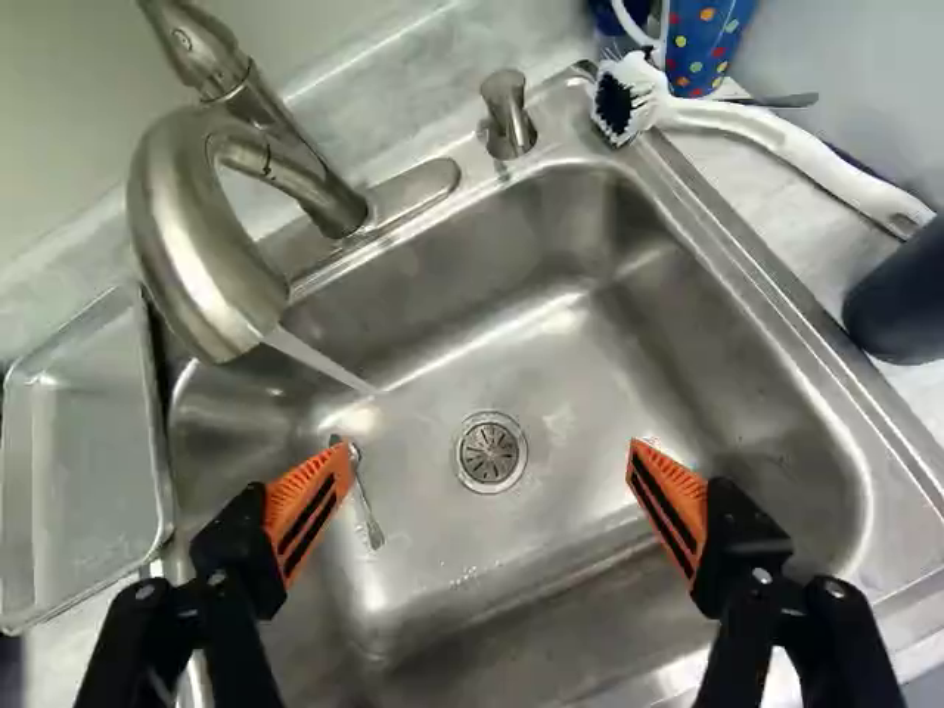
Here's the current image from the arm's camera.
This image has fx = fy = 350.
What is the distance between the white-handled brush at (634, 102) and the metal tray at (86, 505), measured point to point?
a. 277.8 centimetres
b. 64.1 centimetres
c. 104.5 centimetres
d. 170.4 centimetres
b
From the camera, how far is the white-handled brush?
a. 14.4 centimetres
b. 7.0 centimetres
c. 29.3 centimetres
c
between the drain at (493, 446) and the faucet at (512, 133) which is further from camera
a. the faucet
b. the drain
b
Planning a pinch grasp on the drain at (493, 446): how wide is it?
a. 10.3 centimetres
b. 6.3 centimetres
a
